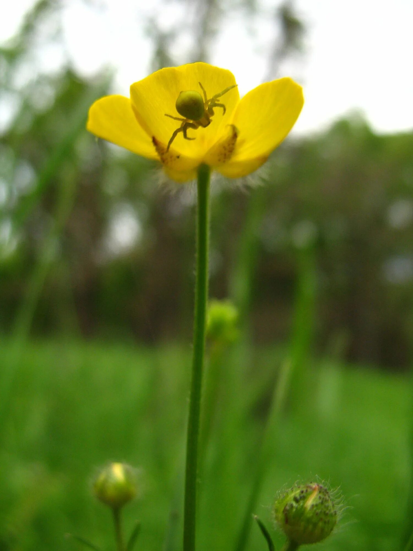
Question: How far off is the green crab spider at (195, 110) from whoever took this picture, in cm?
Answer: 8.5 cm.

Question: What is the distance between the camera and the yellow flower at (204, 140), in cm?
Answer: 9.2 cm.

Question: What's farther from the viewpoint: the green flower bud at (305, 513) or the yellow bud at (115, 485)?
Answer: The yellow bud.

Question: Tell me the distance between the green flower bud at (305, 513) and the green crab spider at (195, 110). (in cm)
Answer: 4.5 cm.

Question: From this vantage point, how far off is pixel (190, 165), in cm?
Answer: 9.3 cm.

Question: Straight-line distance, pixel (190, 165) to the yellow petal at (165, 98), in cm?
Answer: 0.9 cm.

Question: I want to know how far the yellow petal at (165, 98) is from the camera. (in cm)
Answer: 8.9 cm.

